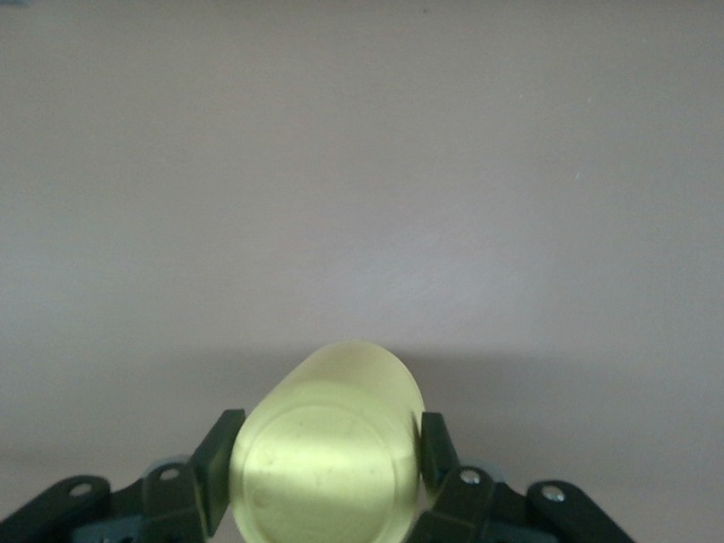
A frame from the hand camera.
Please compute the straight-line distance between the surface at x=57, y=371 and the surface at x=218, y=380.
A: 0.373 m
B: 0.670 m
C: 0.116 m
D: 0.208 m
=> C: 0.116 m
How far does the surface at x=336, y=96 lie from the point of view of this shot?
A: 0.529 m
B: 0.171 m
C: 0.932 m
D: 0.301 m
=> D: 0.301 m
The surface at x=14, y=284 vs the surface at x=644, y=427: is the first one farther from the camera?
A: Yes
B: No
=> A: Yes
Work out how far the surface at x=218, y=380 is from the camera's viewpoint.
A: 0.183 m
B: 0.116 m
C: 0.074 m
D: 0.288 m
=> D: 0.288 m
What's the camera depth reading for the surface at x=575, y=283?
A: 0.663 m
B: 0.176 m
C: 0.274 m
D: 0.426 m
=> C: 0.274 m
